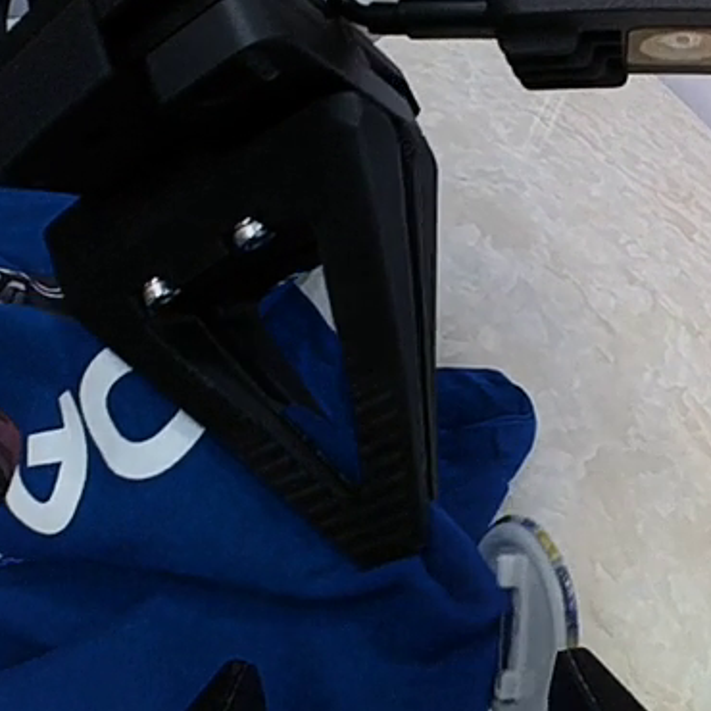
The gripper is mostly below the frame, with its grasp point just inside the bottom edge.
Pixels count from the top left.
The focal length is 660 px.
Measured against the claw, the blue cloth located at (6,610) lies left.
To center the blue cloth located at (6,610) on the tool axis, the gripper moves 0.101 metres to the left and 0.034 metres down.
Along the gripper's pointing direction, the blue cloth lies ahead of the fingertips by 0.037 metres.
